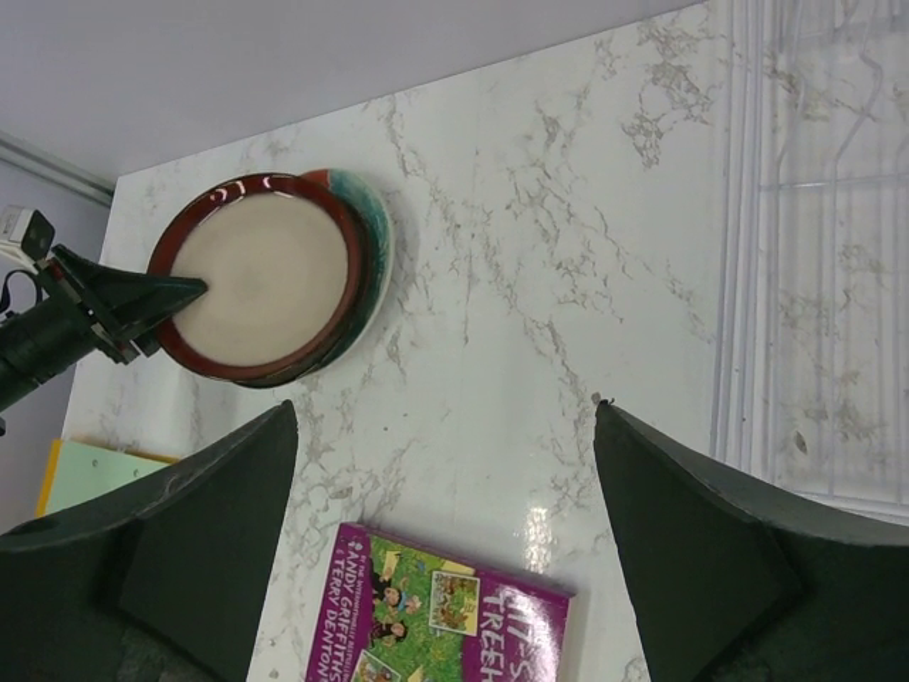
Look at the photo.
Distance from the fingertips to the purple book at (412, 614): 318 mm.
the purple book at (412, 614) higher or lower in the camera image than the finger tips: Lower.
